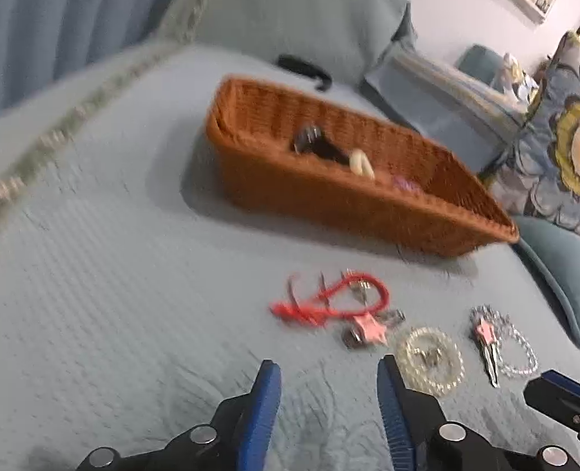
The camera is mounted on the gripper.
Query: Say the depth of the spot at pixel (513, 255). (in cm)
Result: 45 cm
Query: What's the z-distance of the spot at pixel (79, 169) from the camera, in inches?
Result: 9 in
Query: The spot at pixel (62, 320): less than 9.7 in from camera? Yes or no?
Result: Yes
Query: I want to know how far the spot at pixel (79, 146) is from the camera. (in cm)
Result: 27 cm
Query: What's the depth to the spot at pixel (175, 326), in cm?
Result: 16 cm
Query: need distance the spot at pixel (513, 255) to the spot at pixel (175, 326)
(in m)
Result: 0.49 m
